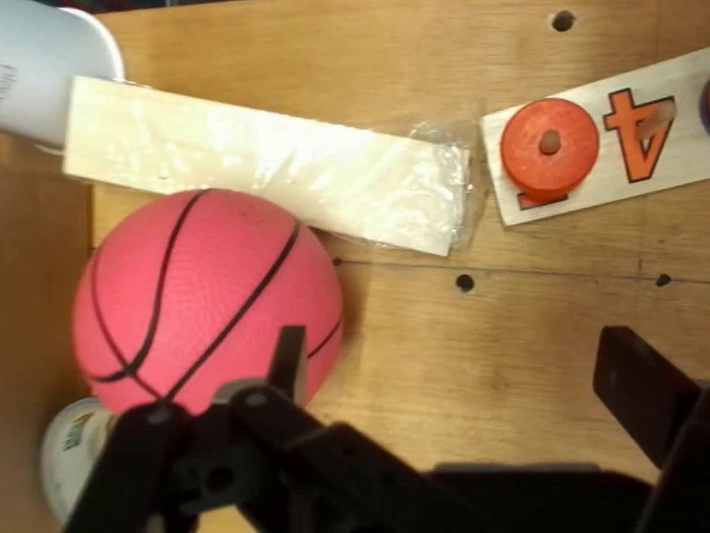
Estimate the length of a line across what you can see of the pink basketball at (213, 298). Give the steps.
True size ≈ 10.5 cm
Edge pixels: (73, 319), (337, 281)
Size in pixels = sqrt((337 - 73)^2 + (319 - 281)^2) = 267 px
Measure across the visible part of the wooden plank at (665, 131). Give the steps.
True size ≈ 5.3 cm
Edge pixels: (647, 66), (681, 184)
Size in pixels = sqrt((681 - 647)^2 + (184 - 66)^2) = 123 px
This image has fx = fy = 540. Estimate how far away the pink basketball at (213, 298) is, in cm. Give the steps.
Distance from the camera = focal length * true size / size in pixels = 540 * 10.5 / 267 = 21.2 cm
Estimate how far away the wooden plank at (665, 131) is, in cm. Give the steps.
Distance from the camera = focal length * true size / size in pixels = 540 * 5.3 / 123 = 23.3 cm
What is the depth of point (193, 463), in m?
0.108
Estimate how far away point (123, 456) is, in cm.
9.6
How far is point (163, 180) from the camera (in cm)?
29.0
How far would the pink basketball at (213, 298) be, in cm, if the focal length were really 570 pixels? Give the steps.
Distance from the camera = focal length * true size / size in pixels = 570 * 10.5 / 267 = 22.4 cm
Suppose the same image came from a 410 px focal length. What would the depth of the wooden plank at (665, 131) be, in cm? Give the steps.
Distance from the camera = focal length * true size / size in pixels = 410 * 5.3 / 123 = 17.7 cm
